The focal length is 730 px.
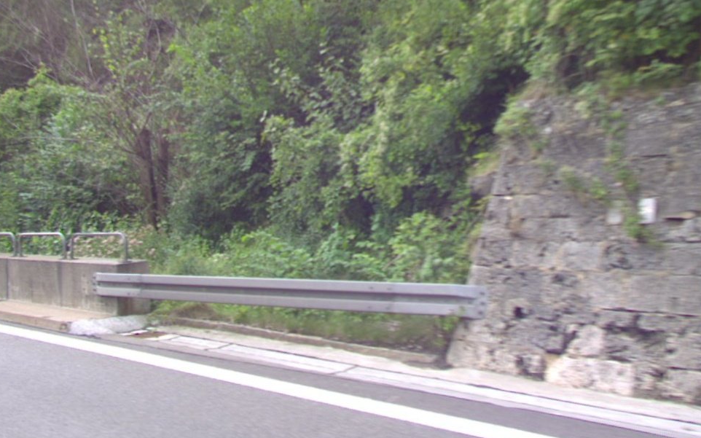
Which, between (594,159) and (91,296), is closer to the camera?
(594,159)

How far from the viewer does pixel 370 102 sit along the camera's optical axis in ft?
40.6

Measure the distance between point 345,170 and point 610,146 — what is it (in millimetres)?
5164

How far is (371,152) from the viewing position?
10719 mm

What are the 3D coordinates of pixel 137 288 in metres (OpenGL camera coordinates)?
(-2.85, -0.91, -9.81)

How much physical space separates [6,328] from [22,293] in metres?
1.66

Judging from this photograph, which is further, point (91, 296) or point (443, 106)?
point (91, 296)

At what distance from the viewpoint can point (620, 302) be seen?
5.99 metres

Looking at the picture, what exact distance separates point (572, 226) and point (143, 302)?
6.37 metres

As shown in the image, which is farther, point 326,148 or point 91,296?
point 326,148

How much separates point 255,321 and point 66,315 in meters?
3.33

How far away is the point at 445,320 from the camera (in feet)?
24.2

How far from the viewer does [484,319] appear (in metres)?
6.70

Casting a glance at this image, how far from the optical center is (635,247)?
239 inches

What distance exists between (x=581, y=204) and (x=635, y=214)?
51 centimetres

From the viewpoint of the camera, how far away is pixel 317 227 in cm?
1192

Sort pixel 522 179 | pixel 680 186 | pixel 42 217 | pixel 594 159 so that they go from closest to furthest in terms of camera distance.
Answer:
1. pixel 680 186
2. pixel 594 159
3. pixel 522 179
4. pixel 42 217

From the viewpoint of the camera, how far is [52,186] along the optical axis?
1830 centimetres

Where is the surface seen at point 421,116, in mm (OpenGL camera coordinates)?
(1054, 1470, -10643)

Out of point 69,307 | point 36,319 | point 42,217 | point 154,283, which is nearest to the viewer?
point 154,283

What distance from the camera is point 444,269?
321 inches

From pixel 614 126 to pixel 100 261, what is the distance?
365 inches

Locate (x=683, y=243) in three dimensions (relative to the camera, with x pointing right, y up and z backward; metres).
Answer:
(2.67, -0.19, -5.78)
